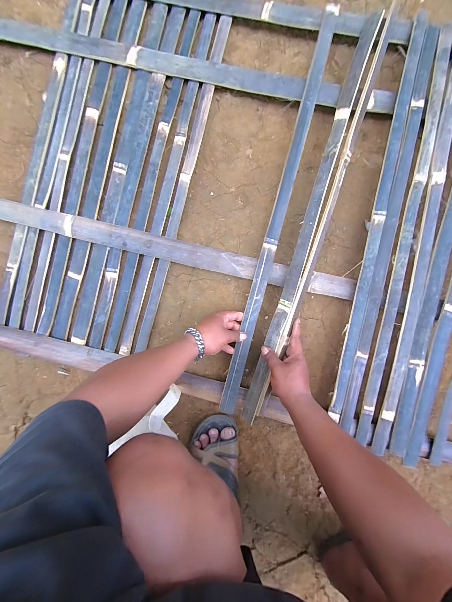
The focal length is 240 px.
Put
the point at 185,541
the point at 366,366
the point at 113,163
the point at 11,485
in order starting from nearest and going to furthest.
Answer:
the point at 11,485
the point at 185,541
the point at 366,366
the point at 113,163

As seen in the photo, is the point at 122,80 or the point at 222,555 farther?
the point at 122,80

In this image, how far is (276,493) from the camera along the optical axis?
1.781 ft

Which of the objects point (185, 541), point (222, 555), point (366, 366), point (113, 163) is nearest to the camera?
point (185, 541)

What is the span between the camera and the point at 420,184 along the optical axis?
0.489m

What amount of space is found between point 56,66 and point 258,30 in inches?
18.72

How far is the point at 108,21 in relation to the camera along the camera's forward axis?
0.566 m

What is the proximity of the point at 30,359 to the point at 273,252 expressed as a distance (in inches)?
24.42

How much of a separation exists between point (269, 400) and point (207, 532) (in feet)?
1.075

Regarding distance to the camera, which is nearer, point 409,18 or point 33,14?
point 409,18

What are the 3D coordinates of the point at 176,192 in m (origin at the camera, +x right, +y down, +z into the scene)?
(-0.112, -0.245, 0.546)

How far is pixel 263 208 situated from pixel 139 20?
1.699 feet

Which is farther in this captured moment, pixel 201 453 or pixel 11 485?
pixel 201 453

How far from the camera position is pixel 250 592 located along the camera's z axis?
19.5 cm

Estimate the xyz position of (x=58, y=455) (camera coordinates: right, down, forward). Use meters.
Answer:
(-0.135, 0.126, 0.196)

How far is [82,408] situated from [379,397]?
53.4 cm

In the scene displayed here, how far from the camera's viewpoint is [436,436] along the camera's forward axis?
49.8cm

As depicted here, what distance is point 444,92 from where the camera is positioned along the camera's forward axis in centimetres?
48.5

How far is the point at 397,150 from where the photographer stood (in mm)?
493

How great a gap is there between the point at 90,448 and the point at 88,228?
0.478 meters

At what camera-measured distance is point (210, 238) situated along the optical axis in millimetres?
561

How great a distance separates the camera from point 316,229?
0.497 meters

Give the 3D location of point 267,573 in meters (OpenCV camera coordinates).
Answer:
(0.090, 0.596, 0.529)
